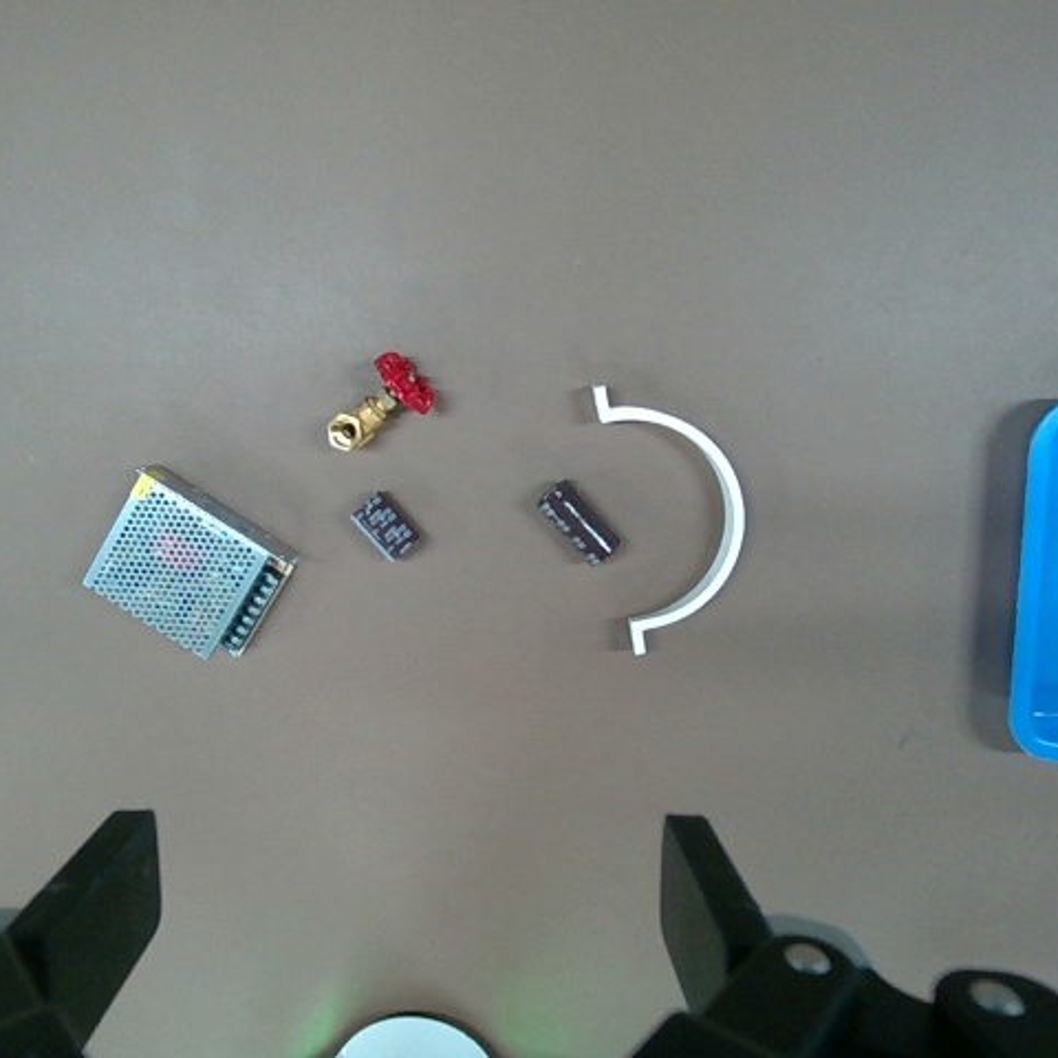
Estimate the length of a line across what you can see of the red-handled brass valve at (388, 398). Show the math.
True size ~ 7.6 cm
Endpoints: (339, 448), (415, 372)
Size in pixels = sqrt((415 - 339)**2 + (448 - 372)**2) = 107 px
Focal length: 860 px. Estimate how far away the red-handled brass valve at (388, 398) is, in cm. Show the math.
Distance = focal length * true size / size in pixels = 860 * 7.6 / 107 = 61.1 cm
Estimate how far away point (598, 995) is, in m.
0.710
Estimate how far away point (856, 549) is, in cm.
63.0
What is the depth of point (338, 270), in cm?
61.8
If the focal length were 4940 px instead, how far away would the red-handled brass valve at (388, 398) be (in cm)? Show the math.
Distance = focal length * true size / size in pixels = 4940 * 7.6 / 107 = 350.9 cm
